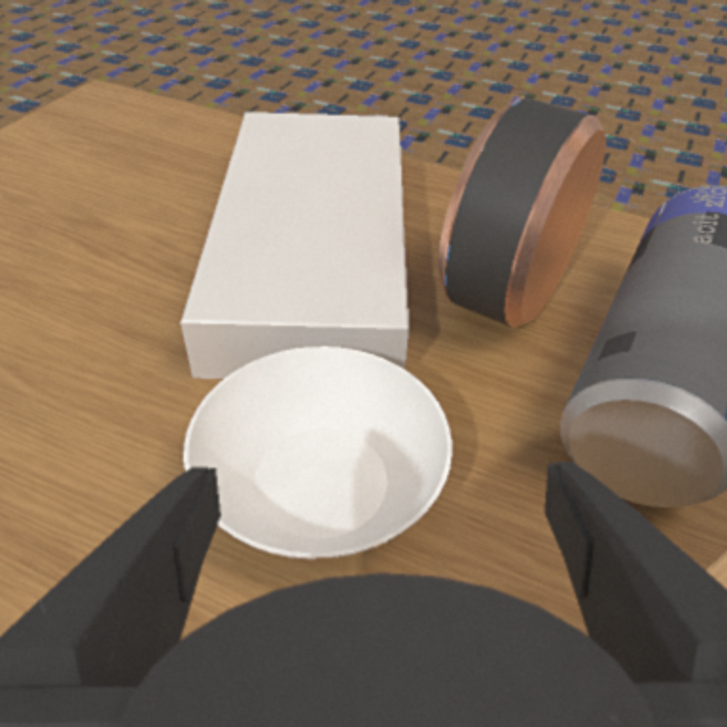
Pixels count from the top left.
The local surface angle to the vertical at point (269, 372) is 30°.
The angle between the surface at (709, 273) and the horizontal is 0°.
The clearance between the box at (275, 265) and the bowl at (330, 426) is 6 millimeters.
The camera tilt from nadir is 45°.
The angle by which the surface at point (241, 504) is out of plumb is 44°.
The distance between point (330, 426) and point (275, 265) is 69 millimeters.
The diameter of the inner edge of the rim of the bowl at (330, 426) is 80 millimeters.
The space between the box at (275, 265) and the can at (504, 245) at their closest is 13 millimeters.
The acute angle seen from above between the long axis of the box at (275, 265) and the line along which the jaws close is 90°.
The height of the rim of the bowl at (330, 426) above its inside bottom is 22 millimeters.
